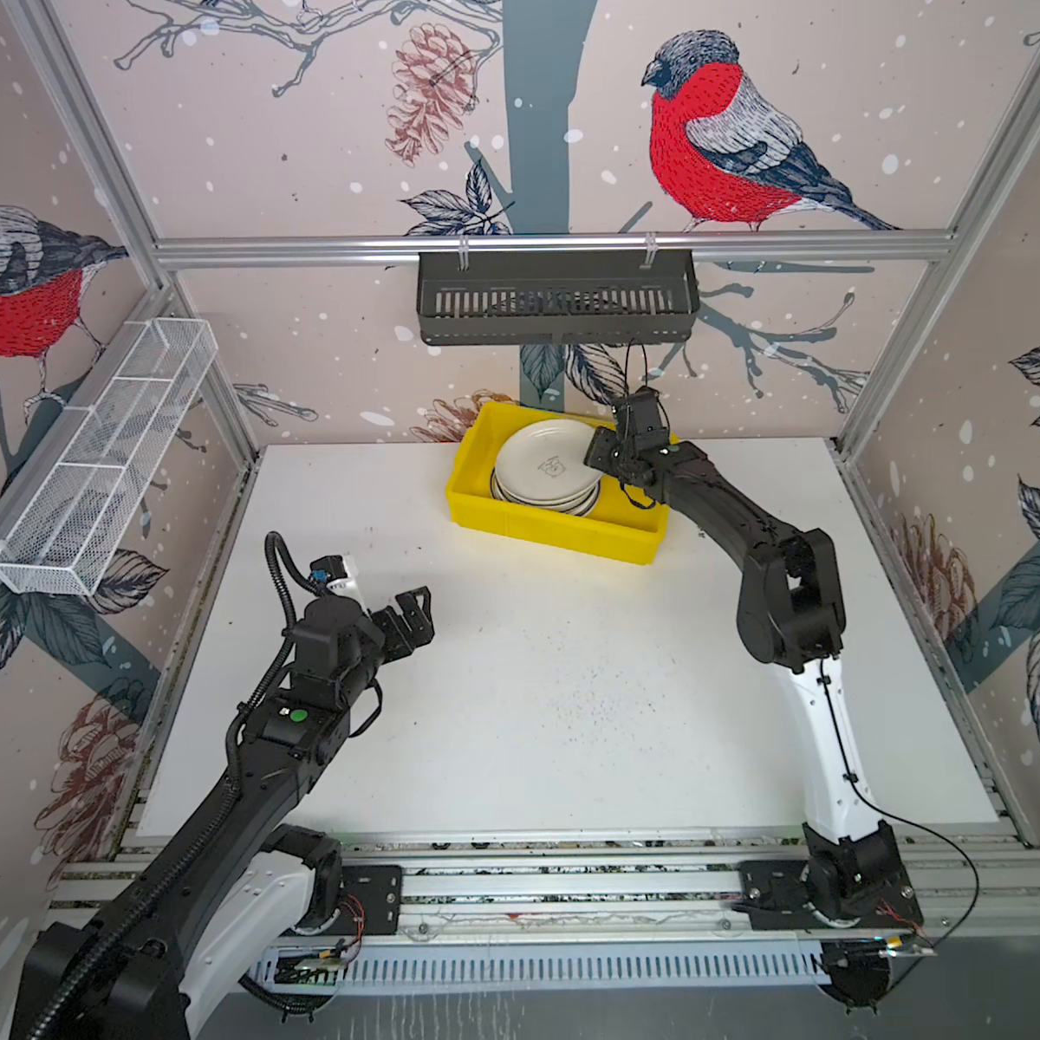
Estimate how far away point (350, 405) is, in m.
1.232
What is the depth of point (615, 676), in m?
0.932
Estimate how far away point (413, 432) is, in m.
1.277
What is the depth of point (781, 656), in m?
0.648
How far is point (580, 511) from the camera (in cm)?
109.5
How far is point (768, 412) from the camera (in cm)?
124.4
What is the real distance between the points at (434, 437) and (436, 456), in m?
0.040
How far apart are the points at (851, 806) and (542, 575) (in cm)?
54.4
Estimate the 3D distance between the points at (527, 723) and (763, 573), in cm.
42.3
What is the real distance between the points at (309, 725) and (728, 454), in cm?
95.6
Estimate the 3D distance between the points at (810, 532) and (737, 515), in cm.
7.6
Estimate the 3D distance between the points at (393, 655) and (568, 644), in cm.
32.1
